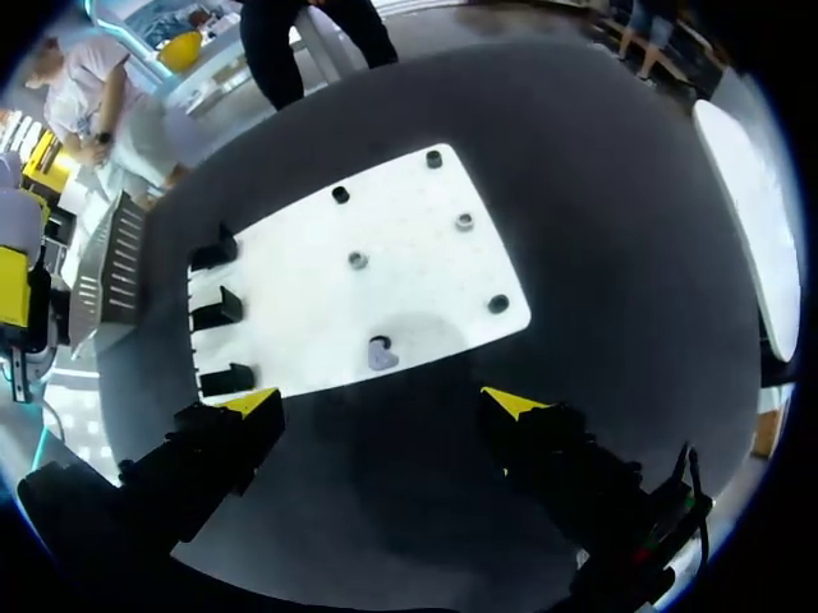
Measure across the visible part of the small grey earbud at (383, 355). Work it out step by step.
Real size ≈ 2.2 cm
Edge pixels: (383, 336), (383, 369)
Size in pixels = 369 − 336 = 33 px
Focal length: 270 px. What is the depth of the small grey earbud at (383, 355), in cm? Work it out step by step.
Distance = focal length × real size ÷ size in pixels = 270 × 2.2 ÷ 33 = 18.0 cm
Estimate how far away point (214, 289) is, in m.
0.226
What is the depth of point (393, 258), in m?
0.185
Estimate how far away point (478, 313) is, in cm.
16.4
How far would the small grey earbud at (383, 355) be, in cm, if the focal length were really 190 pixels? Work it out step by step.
Distance = focal length × real size ÷ size in pixels = 190 × 2.2 ÷ 33 = 12.7 cm
